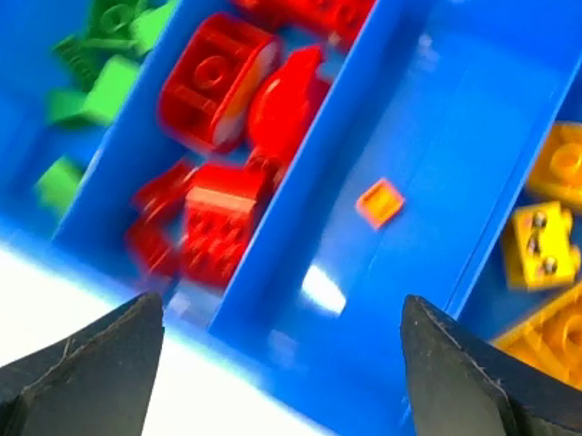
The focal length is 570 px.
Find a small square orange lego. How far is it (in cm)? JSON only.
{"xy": [382, 201], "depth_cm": 27.2}
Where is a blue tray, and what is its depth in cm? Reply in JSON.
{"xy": [509, 25], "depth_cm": 25.4}
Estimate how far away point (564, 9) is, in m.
0.225
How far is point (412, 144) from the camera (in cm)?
28.1
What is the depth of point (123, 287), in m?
0.213
